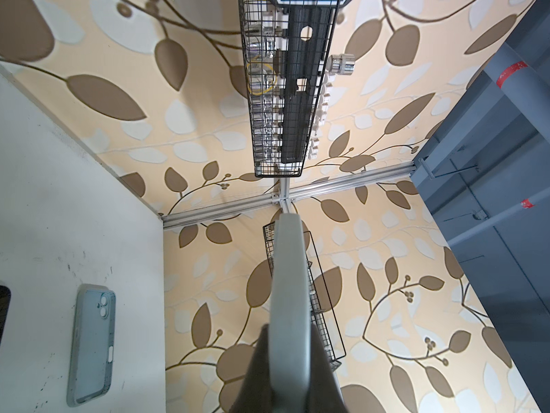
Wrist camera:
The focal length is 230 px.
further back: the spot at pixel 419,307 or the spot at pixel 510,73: The spot at pixel 510,73
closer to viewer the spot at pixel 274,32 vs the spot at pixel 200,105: The spot at pixel 274,32
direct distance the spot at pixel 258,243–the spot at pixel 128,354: 428 mm
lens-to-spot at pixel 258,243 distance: 794 mm
